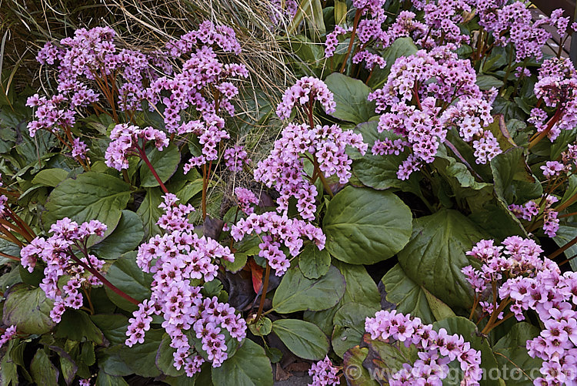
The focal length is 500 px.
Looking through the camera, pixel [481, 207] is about 70.1 centimetres away.
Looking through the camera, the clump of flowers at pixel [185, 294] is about 51.0 centimetres away.
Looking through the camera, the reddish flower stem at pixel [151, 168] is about 67.7 centimetres away.
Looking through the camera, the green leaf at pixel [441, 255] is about 67.2 centimetres away.
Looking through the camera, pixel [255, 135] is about 87.5 centimetres away.
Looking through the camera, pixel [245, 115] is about 93.1 centimetres away.
